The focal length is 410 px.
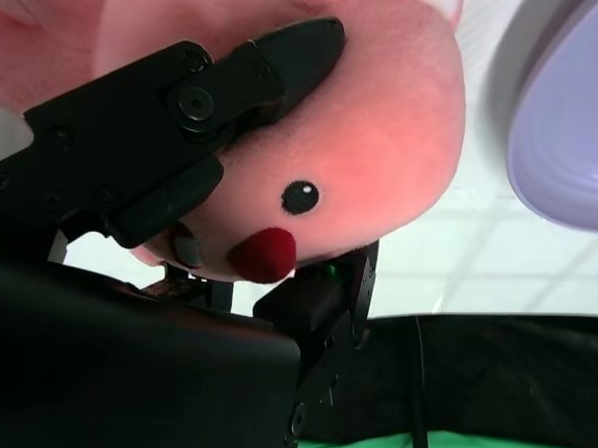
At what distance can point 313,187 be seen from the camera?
0.327ft

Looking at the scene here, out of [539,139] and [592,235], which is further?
[592,235]

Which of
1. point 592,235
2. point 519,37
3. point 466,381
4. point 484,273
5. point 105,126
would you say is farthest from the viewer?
point 466,381

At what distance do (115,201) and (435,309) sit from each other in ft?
1.308

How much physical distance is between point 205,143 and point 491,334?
76.0 centimetres

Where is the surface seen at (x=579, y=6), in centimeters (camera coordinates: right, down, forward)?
(10.3, -8.0, 14.8)

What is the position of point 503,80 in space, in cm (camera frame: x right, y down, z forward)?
(9.6, -6.7, 18.9)

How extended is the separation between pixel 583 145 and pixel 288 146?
0.628ft

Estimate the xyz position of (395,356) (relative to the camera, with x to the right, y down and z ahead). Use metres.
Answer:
(0.163, 0.223, 0.679)

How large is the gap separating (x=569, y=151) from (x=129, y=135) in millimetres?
223

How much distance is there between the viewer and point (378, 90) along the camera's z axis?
10.2 cm

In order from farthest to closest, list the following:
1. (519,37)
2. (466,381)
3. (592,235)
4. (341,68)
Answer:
(466,381)
(592,235)
(519,37)
(341,68)

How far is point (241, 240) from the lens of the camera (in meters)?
0.103

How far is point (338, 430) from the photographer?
66.8 cm

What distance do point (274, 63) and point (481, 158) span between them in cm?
18.3

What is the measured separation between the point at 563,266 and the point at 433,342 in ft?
1.322

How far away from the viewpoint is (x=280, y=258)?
0.101m

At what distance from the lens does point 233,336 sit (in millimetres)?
72

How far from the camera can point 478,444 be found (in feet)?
2.169

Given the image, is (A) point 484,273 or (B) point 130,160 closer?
(B) point 130,160

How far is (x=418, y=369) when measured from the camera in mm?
670

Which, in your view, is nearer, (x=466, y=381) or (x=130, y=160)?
(x=130, y=160)

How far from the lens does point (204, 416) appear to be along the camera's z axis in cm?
6.6
